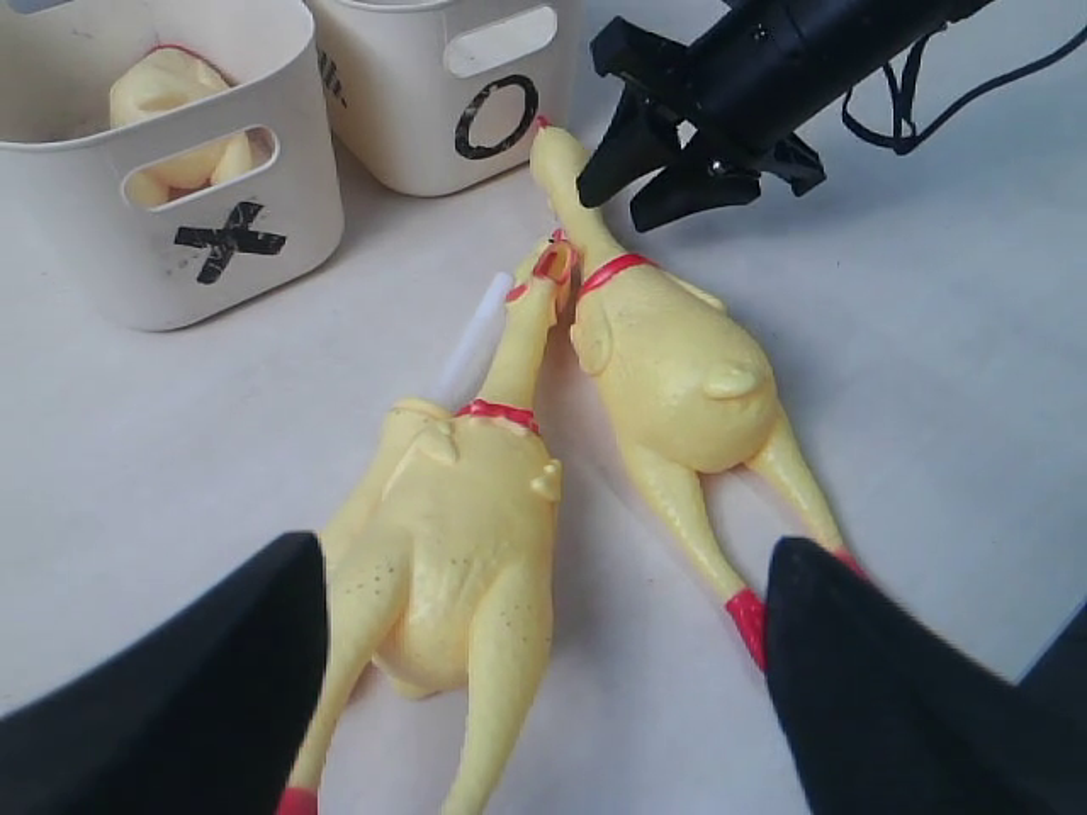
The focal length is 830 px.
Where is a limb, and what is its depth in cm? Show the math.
Pixel: (512, 623)
Endpoints: (469, 683), (536, 692)
Size in the image = √((536 − 469)² + (692 − 683)²) = 68 px
Actual size ≈ 2.5 cm
Depth = focal length × actual size / size in the image = 830 × 2.5 / 68 = 30.5 cm
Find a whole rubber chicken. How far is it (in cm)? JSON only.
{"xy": [439, 544], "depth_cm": 33.2}
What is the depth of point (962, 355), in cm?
49.3
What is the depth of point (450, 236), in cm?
55.8
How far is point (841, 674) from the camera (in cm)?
9.4
